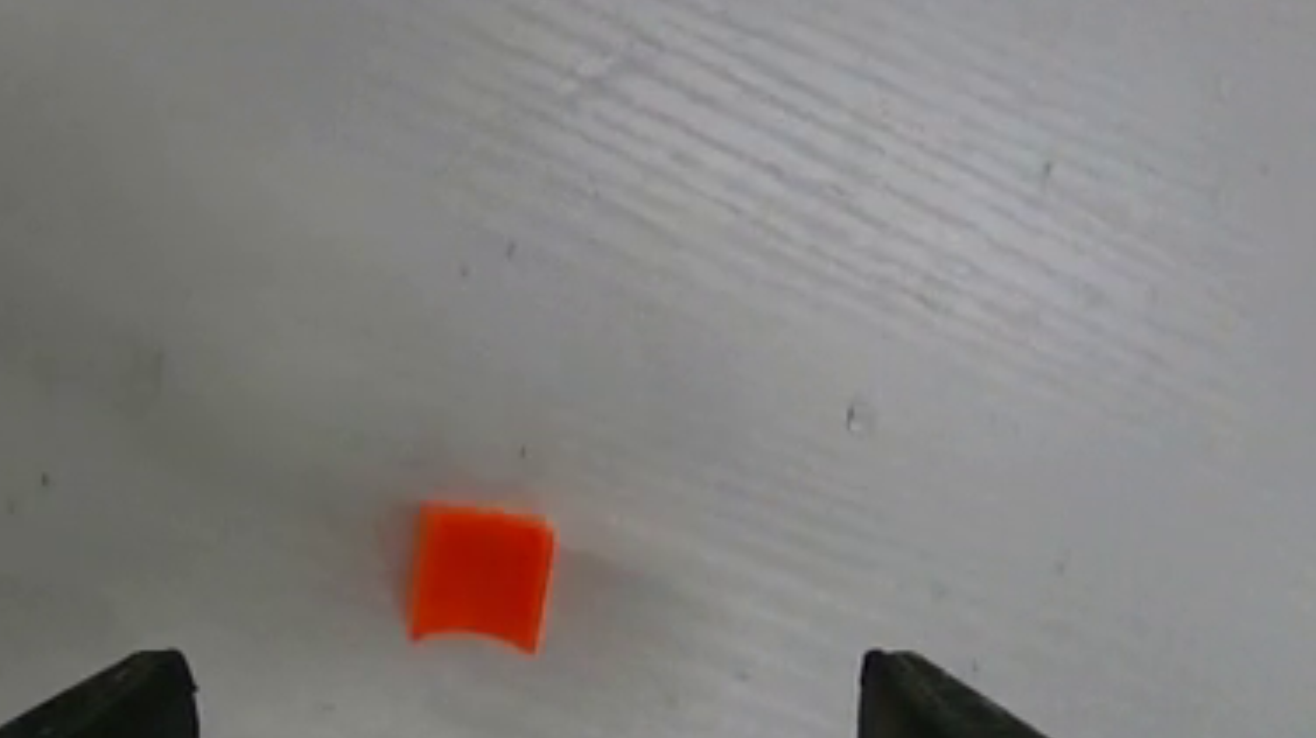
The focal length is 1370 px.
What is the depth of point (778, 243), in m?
0.170
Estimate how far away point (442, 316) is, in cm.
16.5
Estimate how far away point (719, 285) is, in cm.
17.0
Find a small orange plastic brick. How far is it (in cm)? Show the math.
Pixel: (481, 575)
Opposite edges: (404, 569), (550, 585)
Apparent size = √((550 − 404)² + (585 − 569)²) = 147 px
True size ≈ 1.8 cm
Distance = focal length × true size ÷ apparent size = 1370 × 1.8 ÷ 147 = 16.8 cm
